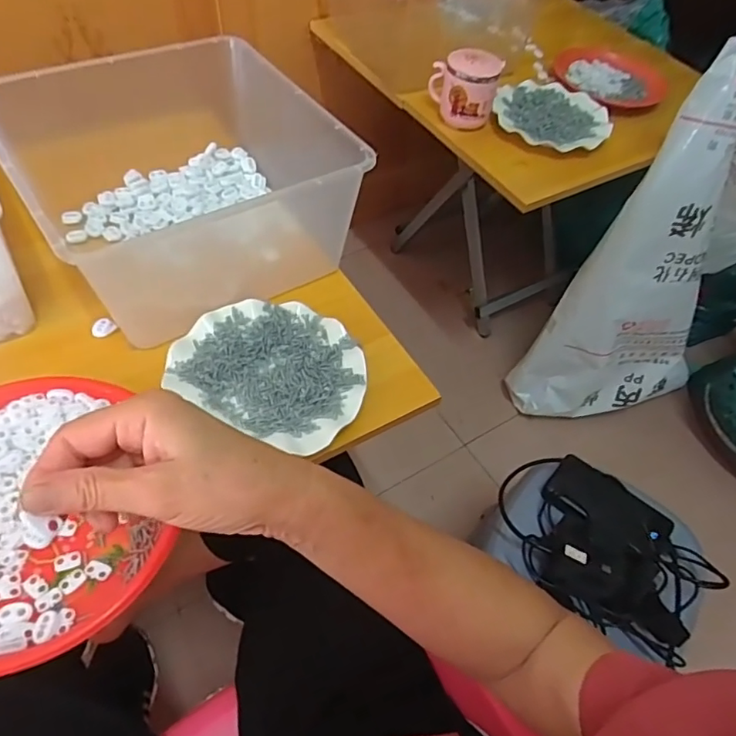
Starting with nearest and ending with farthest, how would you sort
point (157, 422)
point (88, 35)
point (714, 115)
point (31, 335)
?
point (157, 422) → point (31, 335) → point (714, 115) → point (88, 35)

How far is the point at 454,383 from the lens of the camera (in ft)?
3.97

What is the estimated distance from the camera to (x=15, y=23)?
800 millimetres

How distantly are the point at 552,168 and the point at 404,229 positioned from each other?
1.755 ft

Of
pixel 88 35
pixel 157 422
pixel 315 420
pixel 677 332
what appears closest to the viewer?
pixel 157 422

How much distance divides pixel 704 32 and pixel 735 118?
0.54m

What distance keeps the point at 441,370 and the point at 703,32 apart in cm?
82.1

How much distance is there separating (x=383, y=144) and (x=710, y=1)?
0.66 metres

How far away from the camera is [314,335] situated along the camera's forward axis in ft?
1.85

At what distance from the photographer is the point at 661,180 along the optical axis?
0.76 meters

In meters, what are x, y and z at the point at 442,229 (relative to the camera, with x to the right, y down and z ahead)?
(0.161, -0.291, 1.185)

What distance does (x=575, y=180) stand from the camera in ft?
2.51

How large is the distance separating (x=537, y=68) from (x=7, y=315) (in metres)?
0.88

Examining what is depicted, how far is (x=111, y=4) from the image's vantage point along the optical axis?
2.723 ft

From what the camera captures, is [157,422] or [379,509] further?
[379,509]

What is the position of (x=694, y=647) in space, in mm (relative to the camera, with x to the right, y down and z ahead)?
(781, 669, 1227)

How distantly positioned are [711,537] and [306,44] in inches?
49.15

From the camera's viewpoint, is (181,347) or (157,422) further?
(181,347)

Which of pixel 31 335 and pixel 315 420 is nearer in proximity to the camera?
pixel 315 420

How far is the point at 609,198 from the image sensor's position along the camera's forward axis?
1020 mm

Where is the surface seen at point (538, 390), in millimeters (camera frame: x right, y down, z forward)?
(334, 47, 1050)

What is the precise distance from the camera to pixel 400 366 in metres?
0.58

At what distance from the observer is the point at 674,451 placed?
1.11 meters
